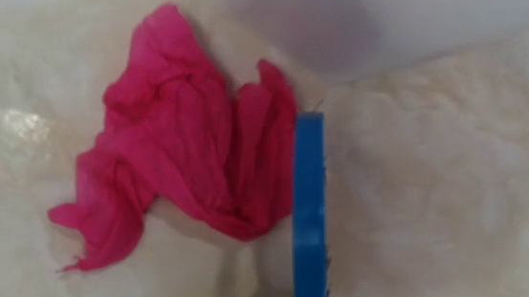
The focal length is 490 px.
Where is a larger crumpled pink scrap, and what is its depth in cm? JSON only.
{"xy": [182, 143], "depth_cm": 17.6}
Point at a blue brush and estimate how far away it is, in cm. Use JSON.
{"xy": [308, 239], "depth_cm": 11.5}
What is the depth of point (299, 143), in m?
0.135
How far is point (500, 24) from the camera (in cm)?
15.7
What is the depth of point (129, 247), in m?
0.174
